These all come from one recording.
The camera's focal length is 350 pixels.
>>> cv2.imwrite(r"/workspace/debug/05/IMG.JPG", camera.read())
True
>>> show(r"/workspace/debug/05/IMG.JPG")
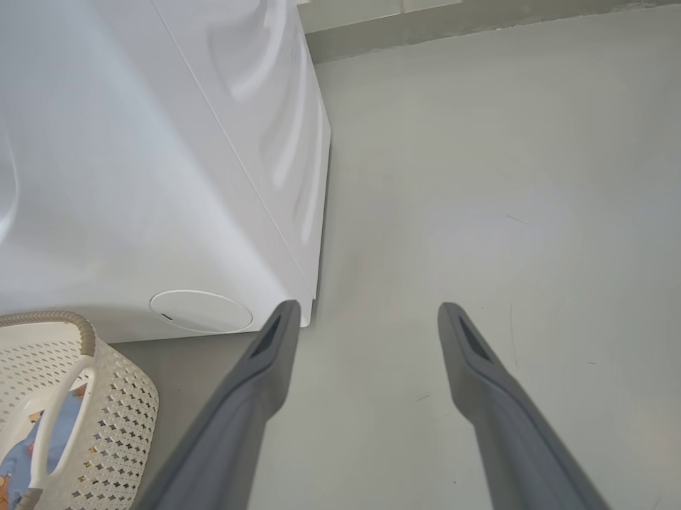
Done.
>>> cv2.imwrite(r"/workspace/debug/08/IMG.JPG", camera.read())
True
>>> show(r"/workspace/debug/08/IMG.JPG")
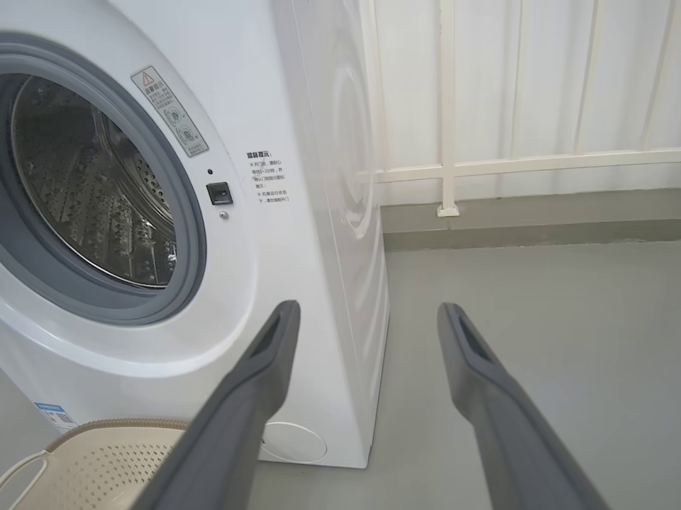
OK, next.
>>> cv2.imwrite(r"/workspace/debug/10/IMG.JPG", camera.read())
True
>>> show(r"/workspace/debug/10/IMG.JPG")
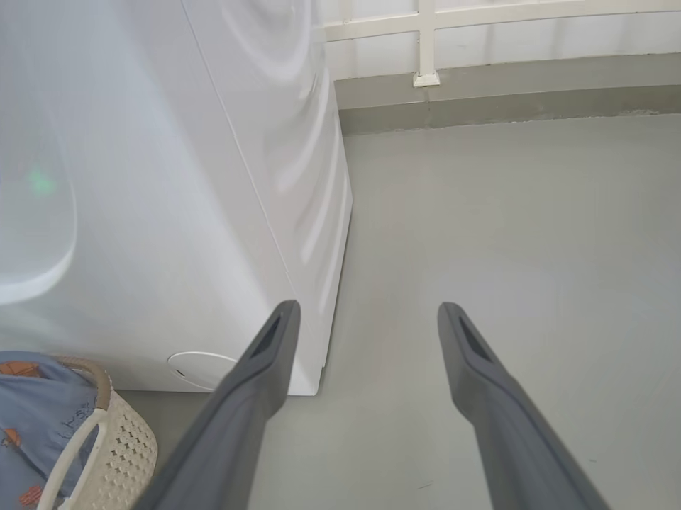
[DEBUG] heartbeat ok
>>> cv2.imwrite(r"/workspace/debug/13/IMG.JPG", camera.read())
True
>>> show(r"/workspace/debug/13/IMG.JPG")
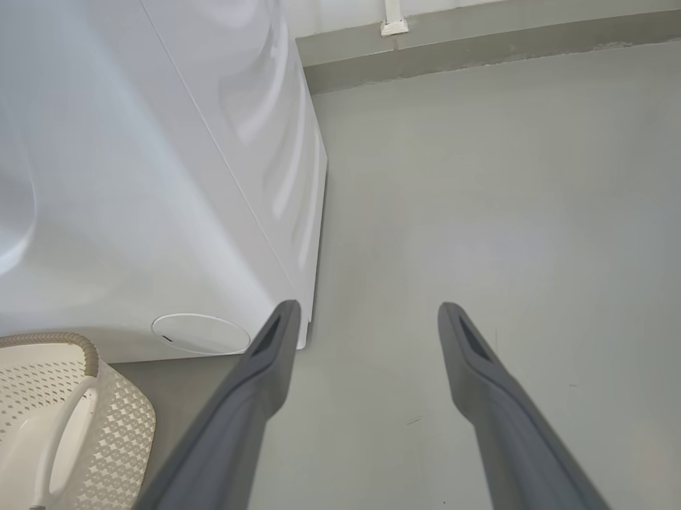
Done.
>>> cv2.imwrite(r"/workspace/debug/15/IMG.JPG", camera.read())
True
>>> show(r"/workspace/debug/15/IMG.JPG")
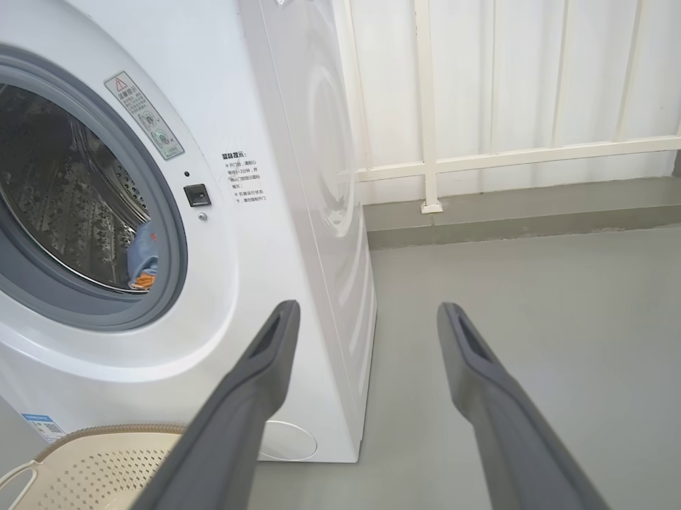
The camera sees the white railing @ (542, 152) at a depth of 1011 millimetres.
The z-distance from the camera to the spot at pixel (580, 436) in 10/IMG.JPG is 350 millimetres.
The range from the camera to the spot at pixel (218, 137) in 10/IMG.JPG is 222 millimetres.
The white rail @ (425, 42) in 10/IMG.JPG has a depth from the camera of 836 millimetres.
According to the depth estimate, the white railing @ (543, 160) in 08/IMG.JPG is 994 millimetres from the camera.
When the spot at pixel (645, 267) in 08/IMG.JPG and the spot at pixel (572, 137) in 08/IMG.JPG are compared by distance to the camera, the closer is the spot at pixel (645, 267) in 08/IMG.JPG.
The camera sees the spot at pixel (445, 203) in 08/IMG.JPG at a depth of 1119 millimetres.
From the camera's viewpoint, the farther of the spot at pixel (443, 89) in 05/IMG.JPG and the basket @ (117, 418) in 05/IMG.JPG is the spot at pixel (443, 89) in 05/IMG.JPG.
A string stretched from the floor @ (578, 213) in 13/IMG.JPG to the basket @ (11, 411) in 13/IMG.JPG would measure 846 millimetres.
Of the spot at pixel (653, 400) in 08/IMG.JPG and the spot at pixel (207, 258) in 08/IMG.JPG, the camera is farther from the spot at pixel (653, 400) in 08/IMG.JPG.
